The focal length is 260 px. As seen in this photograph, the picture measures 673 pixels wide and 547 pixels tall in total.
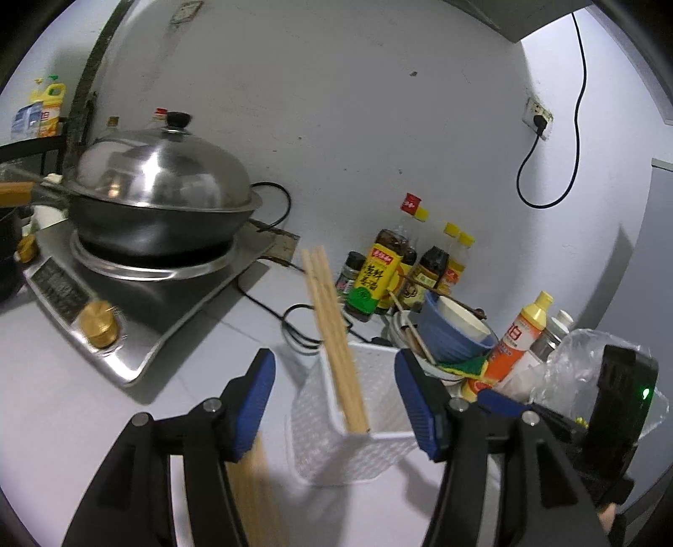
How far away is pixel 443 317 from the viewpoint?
38.5 cm

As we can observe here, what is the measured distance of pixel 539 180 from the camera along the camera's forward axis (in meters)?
0.464

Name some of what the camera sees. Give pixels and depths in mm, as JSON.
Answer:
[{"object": "induction cooker", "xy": [126, 303], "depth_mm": 201}, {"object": "white perforated basket", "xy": [358, 438], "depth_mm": 150}]

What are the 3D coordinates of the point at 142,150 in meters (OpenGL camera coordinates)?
(-0.216, 0.155, -0.202)

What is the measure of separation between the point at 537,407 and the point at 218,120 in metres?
0.763

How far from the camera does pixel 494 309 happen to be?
24.40 inches

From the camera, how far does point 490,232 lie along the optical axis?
53.8cm

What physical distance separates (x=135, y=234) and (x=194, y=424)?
0.771 feet

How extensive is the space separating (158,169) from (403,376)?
29.6 centimetres

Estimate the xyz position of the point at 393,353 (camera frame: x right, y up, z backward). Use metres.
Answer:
(0.062, -0.068, -0.253)

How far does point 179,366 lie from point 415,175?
0.558 m

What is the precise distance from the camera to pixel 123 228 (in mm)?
192

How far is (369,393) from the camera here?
28.0cm

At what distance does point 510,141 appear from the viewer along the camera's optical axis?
43.9 centimetres

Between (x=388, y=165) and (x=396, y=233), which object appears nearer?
(x=396, y=233)

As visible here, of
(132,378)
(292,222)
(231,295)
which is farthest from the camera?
(292,222)

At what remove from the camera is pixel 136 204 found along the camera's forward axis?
182 mm

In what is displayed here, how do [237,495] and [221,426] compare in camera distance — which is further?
[237,495]
